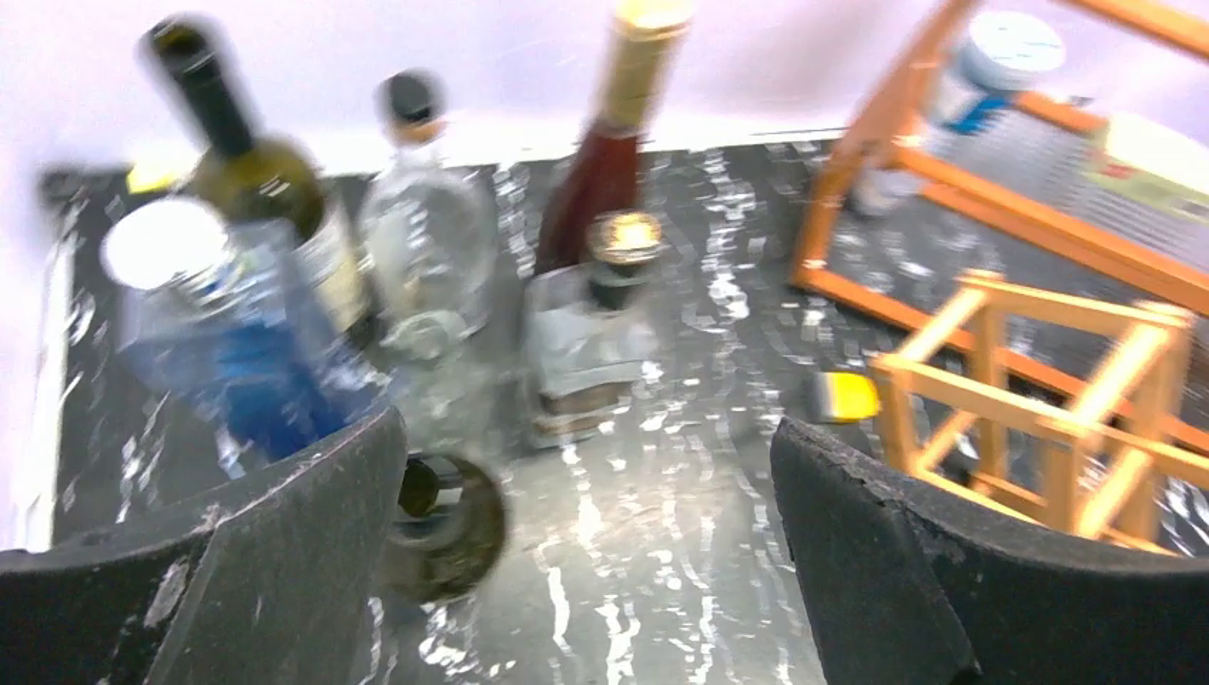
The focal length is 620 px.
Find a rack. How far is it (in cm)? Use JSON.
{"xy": [1144, 367], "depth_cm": 35.9}
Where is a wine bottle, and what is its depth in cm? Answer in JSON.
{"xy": [254, 174], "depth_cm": 32.6}
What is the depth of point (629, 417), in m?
0.538
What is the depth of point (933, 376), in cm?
39.2
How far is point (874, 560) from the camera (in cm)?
9.3
